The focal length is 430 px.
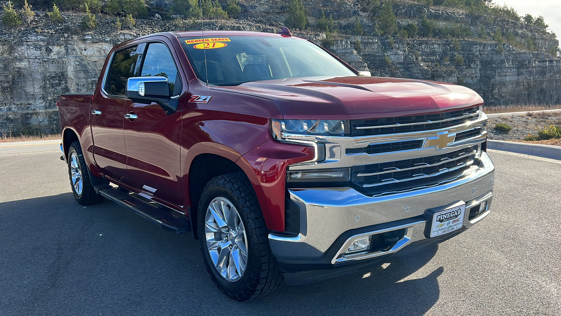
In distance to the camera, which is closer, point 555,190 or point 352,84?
point 352,84

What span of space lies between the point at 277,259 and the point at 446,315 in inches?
46.1

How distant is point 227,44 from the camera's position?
406cm

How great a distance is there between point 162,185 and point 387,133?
216cm

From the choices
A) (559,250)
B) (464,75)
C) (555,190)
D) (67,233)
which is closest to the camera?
(559,250)

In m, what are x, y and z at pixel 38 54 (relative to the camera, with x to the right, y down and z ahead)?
(-15.90, -6.81, 28.42)

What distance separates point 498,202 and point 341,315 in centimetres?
337

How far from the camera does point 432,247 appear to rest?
3949 mm

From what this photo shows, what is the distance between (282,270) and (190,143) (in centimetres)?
122

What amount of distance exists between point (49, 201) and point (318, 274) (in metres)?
5.08

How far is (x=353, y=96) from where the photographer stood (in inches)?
108

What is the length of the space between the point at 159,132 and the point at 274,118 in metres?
1.47

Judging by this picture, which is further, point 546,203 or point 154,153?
point 546,203

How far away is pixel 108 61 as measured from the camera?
525 centimetres

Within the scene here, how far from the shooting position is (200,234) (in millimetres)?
3369

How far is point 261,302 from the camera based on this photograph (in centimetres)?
311

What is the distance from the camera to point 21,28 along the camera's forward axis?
28375 mm

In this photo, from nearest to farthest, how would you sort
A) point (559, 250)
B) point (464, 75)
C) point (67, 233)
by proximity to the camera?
1. point (559, 250)
2. point (67, 233)
3. point (464, 75)

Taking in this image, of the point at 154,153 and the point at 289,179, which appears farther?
the point at 154,153

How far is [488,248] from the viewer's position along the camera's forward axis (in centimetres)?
394

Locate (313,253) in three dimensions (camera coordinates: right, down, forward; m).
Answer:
(0.20, 0.57, 2.59)

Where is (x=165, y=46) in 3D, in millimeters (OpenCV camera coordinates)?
(-1068, -1032, 4023)

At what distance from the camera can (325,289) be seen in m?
3.25
